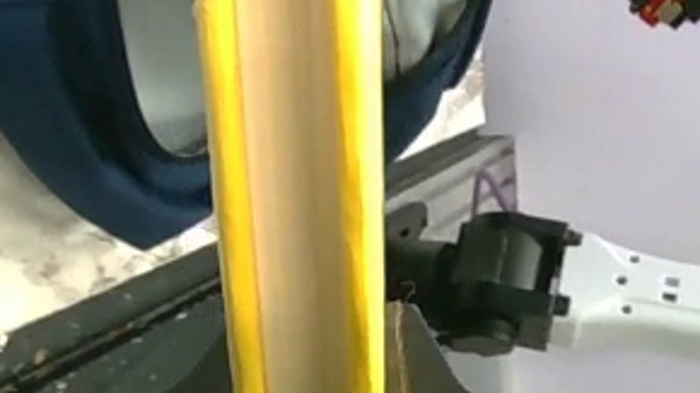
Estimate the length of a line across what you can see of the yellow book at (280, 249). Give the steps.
Physical span ≈ 1.3 cm
Edge pixels: (220, 255), (381, 239)
Span in the image = √((381 − 220)² + (255 − 239)²) = 162 px
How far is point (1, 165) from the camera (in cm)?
39.3
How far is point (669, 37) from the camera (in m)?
0.841
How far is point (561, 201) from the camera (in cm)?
92.9
